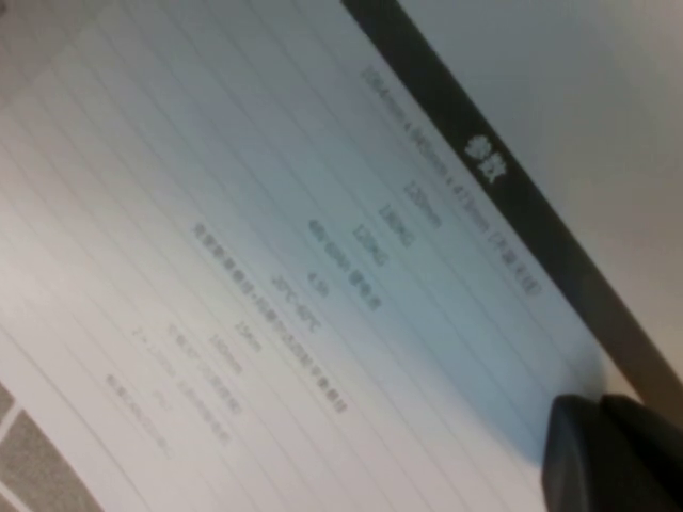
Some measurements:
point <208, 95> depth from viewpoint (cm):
13.1
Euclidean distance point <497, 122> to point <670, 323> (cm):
4.8
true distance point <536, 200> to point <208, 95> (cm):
6.7
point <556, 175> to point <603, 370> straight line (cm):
3.7
